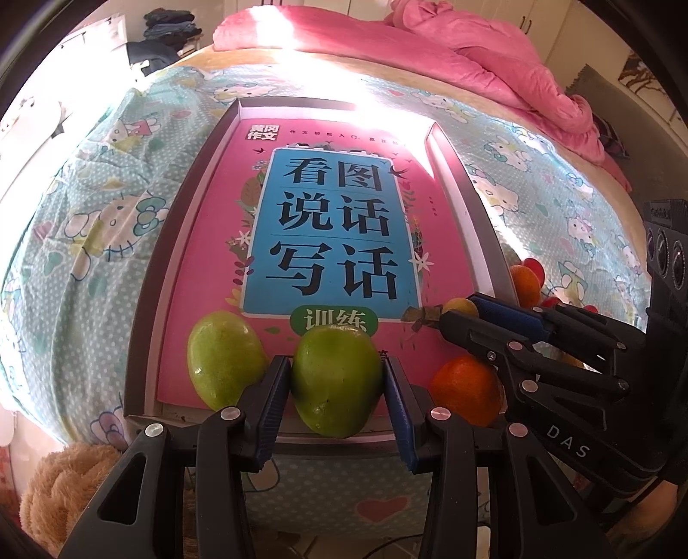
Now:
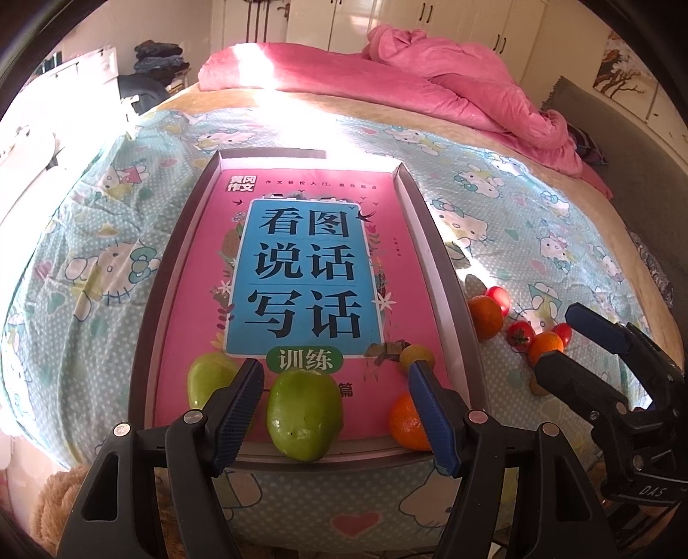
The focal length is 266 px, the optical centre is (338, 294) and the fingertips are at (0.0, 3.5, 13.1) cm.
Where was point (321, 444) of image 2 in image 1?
[356, 419]
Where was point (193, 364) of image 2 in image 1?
[204, 323]
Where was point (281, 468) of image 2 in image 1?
[305, 449]
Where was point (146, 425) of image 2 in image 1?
[147, 396]
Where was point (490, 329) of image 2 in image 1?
[529, 300]
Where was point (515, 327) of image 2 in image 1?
[549, 303]
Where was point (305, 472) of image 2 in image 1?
[331, 454]
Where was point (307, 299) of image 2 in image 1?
[338, 253]
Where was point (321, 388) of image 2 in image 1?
[359, 351]
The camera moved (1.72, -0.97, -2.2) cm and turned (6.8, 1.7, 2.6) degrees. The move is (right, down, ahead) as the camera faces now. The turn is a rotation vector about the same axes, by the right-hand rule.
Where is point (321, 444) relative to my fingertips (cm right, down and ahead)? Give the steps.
In image 1: (356, 419)
Lens distortion: too large to triangulate
Depth ≈ 12.0 cm
Right of the camera ≈ -0.9 cm
Down from the camera ≈ 7.6 cm
Offset = (right, down, depth) - fingertips = (-0.9, 7.6, 12.0) - (0.0, 3.5, 13.1) = (-0.9, 4.1, -1.1) cm
Between the fingers? no
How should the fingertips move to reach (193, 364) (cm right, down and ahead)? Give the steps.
In image 1: (204, 323)
Lens distortion: too large to triangulate
Depth ≈ 12.8 cm
Right of the camera ≈ -8.0 cm
Down from the camera ≈ 3.9 cm
Offset = (right, down, depth) - fingertips = (-8.0, 3.9, 12.8) - (0.0, 3.5, 13.1) = (-8.0, 0.4, -0.3) cm
Between the fingers? no
